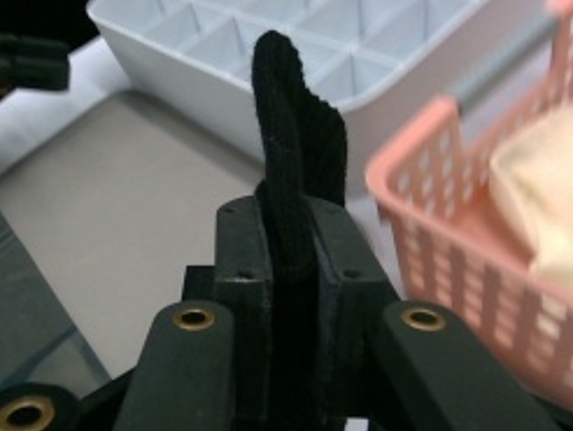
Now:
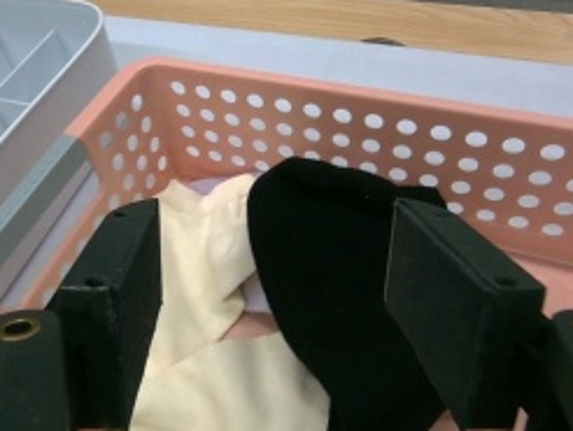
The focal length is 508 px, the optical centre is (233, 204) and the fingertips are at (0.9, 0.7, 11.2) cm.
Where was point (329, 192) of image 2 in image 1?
out of view
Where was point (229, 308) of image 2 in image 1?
out of view
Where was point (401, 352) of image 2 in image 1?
out of view
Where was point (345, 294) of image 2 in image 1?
out of view
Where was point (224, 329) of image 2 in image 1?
out of view
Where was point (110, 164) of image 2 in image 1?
[567, 50]
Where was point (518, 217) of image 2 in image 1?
out of view
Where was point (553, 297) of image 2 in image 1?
out of view
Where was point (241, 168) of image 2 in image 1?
out of view
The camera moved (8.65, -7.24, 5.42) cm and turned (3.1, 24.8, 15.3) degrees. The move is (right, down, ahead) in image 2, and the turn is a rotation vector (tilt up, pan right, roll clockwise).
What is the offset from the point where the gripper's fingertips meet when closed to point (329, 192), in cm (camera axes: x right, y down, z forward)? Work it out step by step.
In image 1: out of view, so can't triangulate
Depth ≈ 23.0 cm
Right of the camera = (x − centre x) × depth / focal length = (329 − 233) × 23.0 / 508 = 4.3 cm
Down from the camera = (y − centre y) × depth / focal length = (192 − 204) × 23.0 / 508 = -0.5 cm
From the fingertips = (right, down, depth) − fingertips = (4.3, -0.5, 23.0) − (0.9, 0.7, 11.2) = (3.4, -1.2, 11.8) cm
Would closing now pinch that exact spot? no
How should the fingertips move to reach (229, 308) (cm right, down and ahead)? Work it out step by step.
In image 1: out of view, so can't triangulate
Depth ≈ 24.9 cm
Right of the camera = (x − centre x) × depth / focal length = (229 − 233) × 24.9 / 508 = -0.2 cm
Down from the camera = (y − centre y) × depth / focal length = (308 − 204) × 24.9 / 508 = 5.1 cm
From the fingertips = (right, down, depth) − fingertips = (-0.2, 5.1, 24.9) − (0.9, 0.7, 11.2) = (-1.1, 4.4, 13.7) cm
Would closing now pinch that exact spot? no
